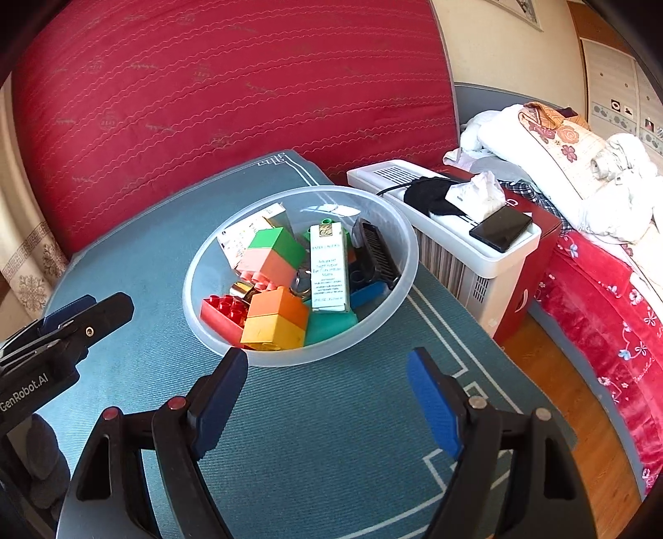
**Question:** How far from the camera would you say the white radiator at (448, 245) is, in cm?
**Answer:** It's 42.3 centimetres away.

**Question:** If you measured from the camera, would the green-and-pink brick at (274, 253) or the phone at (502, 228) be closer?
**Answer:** The green-and-pink brick is the nearer one.

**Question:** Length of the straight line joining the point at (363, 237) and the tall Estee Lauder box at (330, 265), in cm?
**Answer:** Roughly 5.2 centimetres.

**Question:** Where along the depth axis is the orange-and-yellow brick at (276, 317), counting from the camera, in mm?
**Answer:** 164 millimetres or so.

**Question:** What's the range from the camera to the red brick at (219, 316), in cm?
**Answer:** Depth: 18.7 centimetres.

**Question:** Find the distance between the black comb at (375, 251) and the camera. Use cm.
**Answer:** Looks like 20.6 centimetres.

